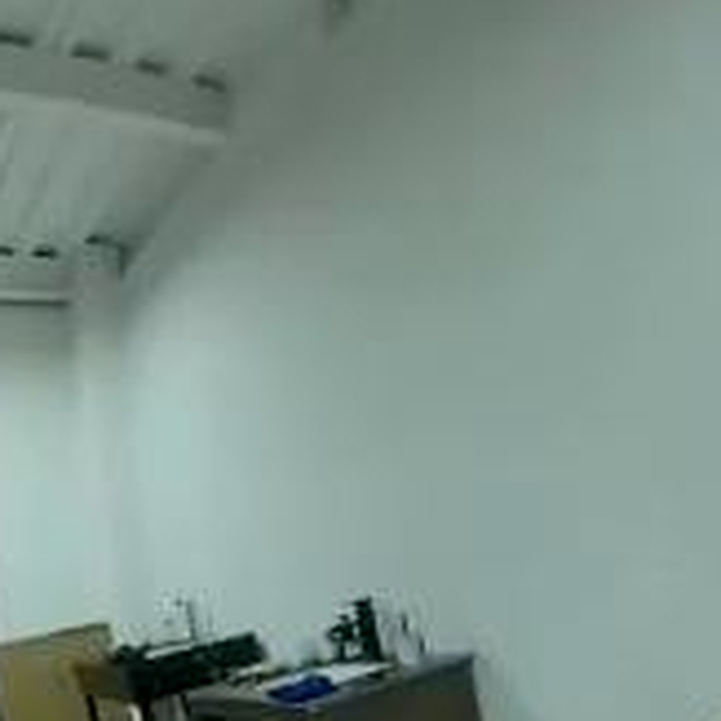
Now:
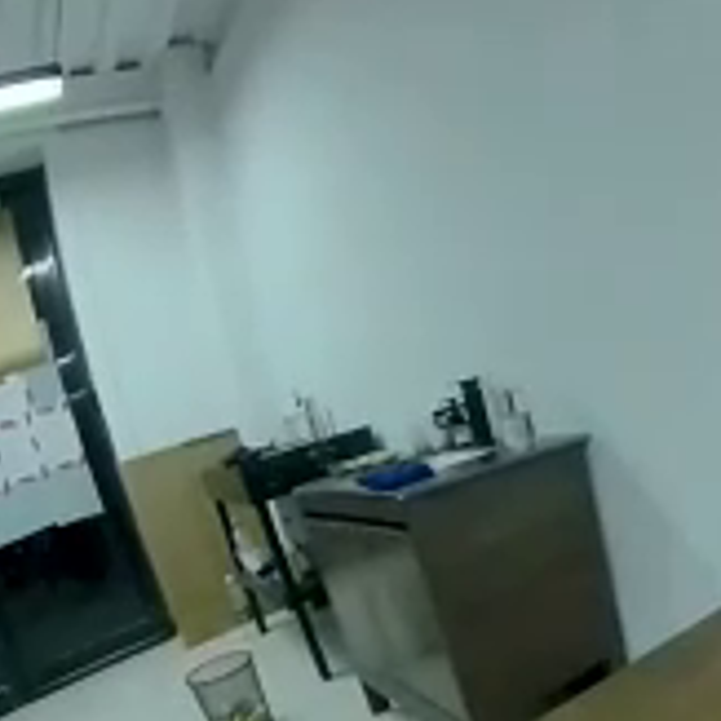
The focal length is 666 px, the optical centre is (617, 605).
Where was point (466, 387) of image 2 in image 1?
[359, 606]
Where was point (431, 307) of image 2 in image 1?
[323, 528]
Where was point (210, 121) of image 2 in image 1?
[115, 322]
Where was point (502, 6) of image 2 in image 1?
[415, 284]
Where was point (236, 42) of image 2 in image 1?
[151, 253]
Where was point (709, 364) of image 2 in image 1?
[582, 599]
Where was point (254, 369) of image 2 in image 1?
[135, 567]
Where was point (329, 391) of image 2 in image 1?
[211, 597]
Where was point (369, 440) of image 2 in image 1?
[255, 648]
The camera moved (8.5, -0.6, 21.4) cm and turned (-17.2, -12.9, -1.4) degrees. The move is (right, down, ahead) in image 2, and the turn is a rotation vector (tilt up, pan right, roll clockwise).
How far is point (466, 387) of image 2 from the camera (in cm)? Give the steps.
Same point in image 1: (359, 606)
Lens distortion: too large to triangulate
Depth by eye ~ 169.6 cm
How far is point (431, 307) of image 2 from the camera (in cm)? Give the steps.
Same point in image 1: (323, 528)
Lens distortion: too large to triangulate
Depth by eye ~ 171.0 cm
